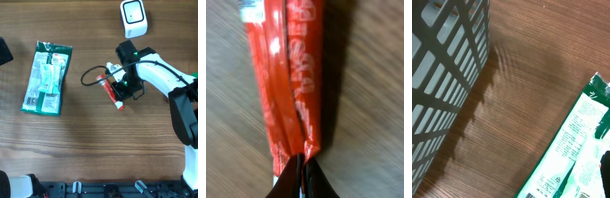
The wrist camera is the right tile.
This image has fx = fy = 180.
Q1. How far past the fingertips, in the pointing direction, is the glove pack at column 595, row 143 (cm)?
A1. Around 15.0 cm forward.

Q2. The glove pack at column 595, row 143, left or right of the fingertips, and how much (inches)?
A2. Just about 5.4 in to the right.

